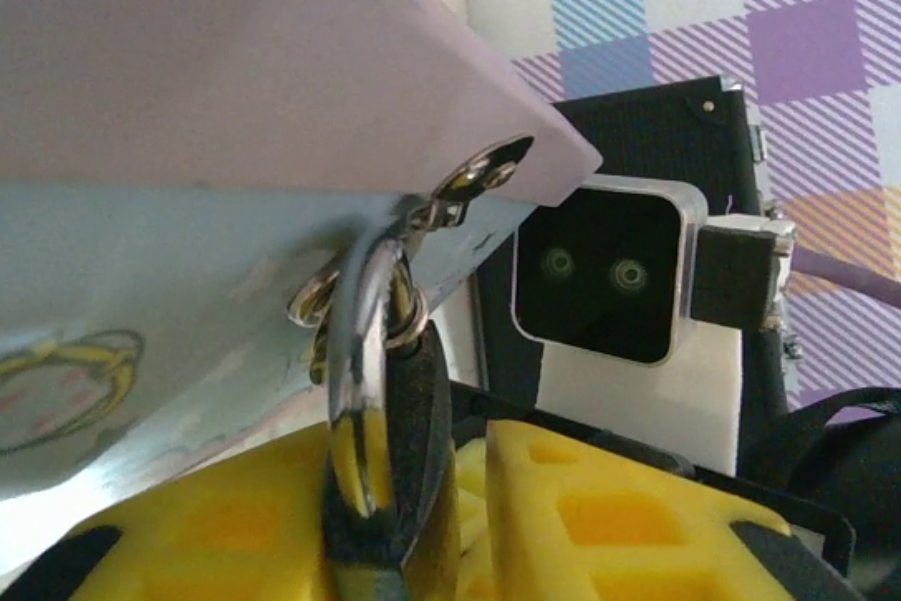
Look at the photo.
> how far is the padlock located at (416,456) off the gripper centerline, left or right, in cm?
0.1cm to the left.
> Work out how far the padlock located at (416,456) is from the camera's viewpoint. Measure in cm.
6.9cm.
